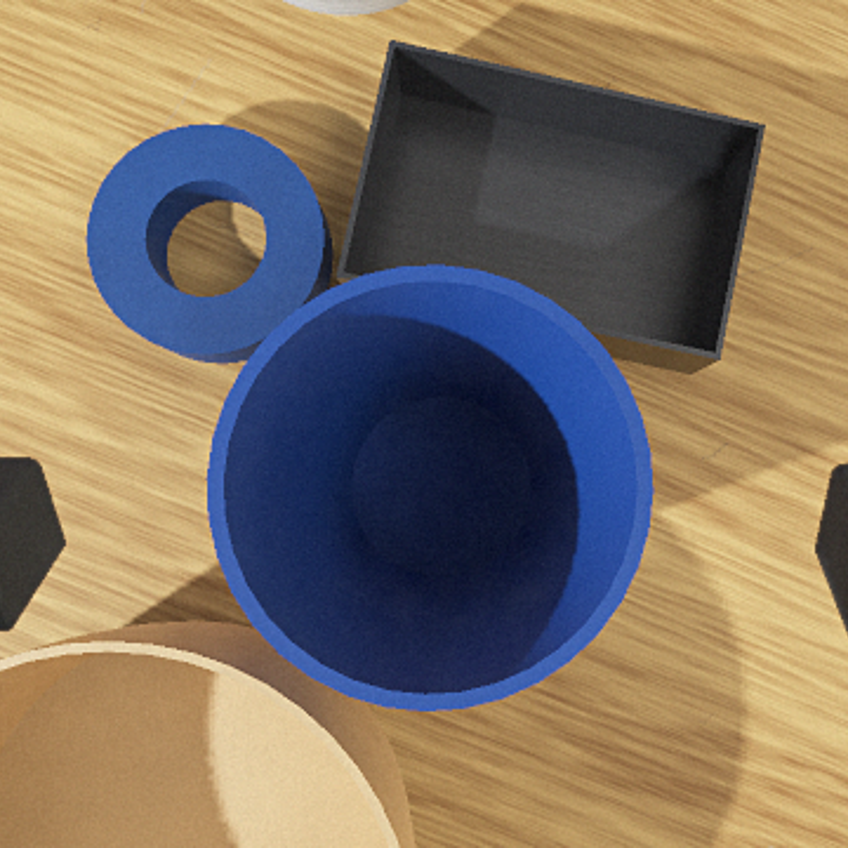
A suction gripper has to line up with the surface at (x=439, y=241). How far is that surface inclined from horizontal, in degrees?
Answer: 0
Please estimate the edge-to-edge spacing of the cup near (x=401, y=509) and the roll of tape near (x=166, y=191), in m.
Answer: 0.030
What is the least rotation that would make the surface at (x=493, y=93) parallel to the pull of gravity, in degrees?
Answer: 0
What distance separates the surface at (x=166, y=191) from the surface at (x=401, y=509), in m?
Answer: 0.107
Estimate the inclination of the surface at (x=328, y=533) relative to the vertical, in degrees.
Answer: 7
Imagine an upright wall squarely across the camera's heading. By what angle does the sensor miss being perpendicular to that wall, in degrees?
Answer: 4
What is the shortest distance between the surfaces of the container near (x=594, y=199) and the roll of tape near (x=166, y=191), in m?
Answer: 0.007
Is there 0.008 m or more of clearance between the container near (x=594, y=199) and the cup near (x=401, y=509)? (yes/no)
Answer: yes
